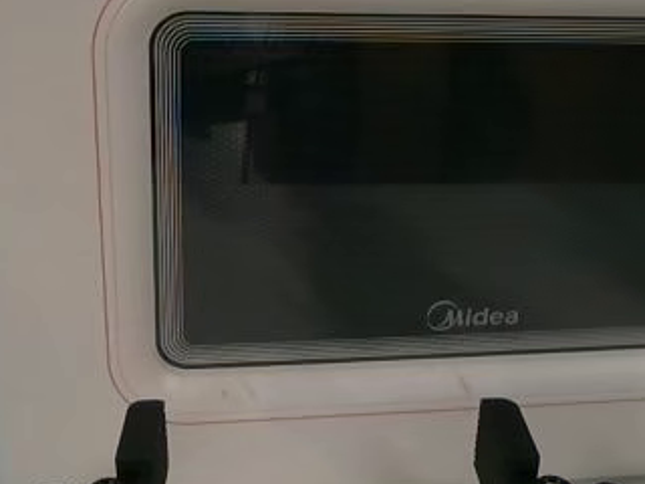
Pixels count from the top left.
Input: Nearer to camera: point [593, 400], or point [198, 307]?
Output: point [198, 307]
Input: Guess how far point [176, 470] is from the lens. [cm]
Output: 29.8
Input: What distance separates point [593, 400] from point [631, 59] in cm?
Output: 13.2
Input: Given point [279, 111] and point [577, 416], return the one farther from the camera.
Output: point [577, 416]
